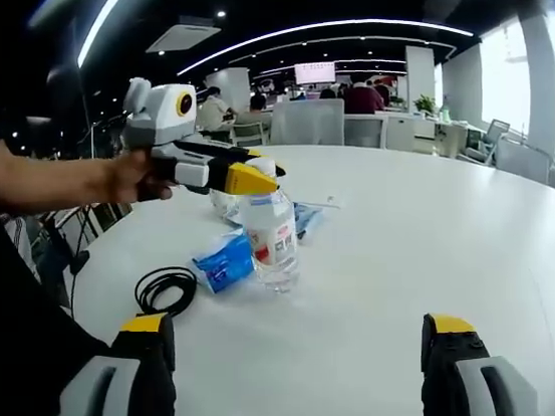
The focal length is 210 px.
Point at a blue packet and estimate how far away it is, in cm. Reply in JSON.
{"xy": [223, 263], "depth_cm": 33.3}
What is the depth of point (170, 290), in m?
0.33
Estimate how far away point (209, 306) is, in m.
0.30
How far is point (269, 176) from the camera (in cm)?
20.4
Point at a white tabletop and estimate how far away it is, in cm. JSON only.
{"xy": [405, 249], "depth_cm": 35.3}
